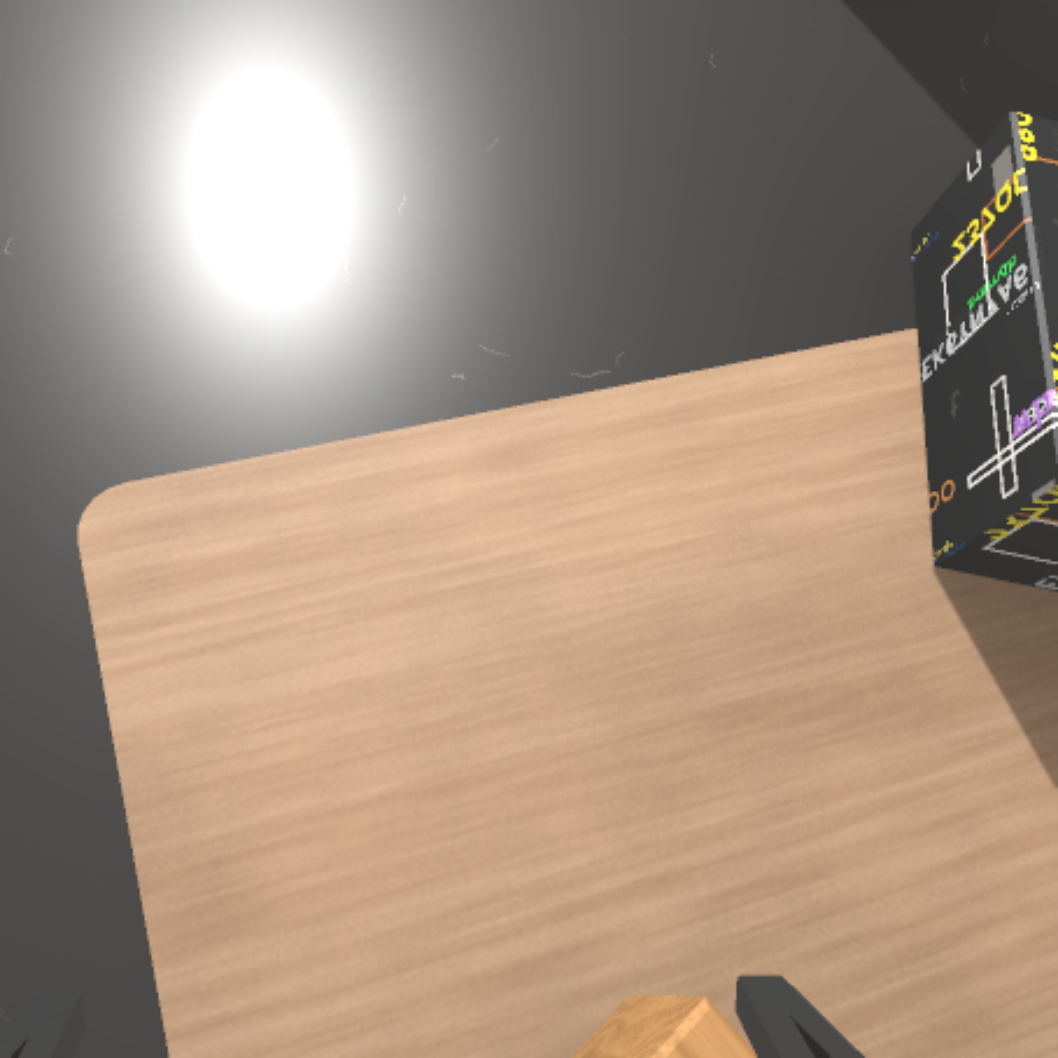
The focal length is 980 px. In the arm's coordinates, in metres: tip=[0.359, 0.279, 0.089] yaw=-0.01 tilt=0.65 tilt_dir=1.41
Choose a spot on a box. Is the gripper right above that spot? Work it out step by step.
Box: pixel (1049, 362)
Where the gripper would land if lowered vertically: (381, 999)
Gap right in the image: about 0.104 m
Gap up in the image: about 0.090 m
Image right, in the arm's axes = (cos(yaw), sin(yaw)) = (cos(-0.01), sin(-0.01)) = (1.000, -0.010)
Image up, in the arm's axes = (-sin(yaw), cos(yaw)) = (0.010, 1.000)
Move = gap right * image right + gap up * image up = 0.104 * (1.000, -0.010) + 0.090 * (0.010, 1.000) = (0.105, 0.089) m
Target = tip + move = (0.359, 0.279) + (0.105, 0.089) = (0.464, 0.368) m
Distance to move = sqrt(0.105^2 + 0.089^2) = 0.138 m
Lined up (within 0.02 m)? 0.138 >= 0.02, so no
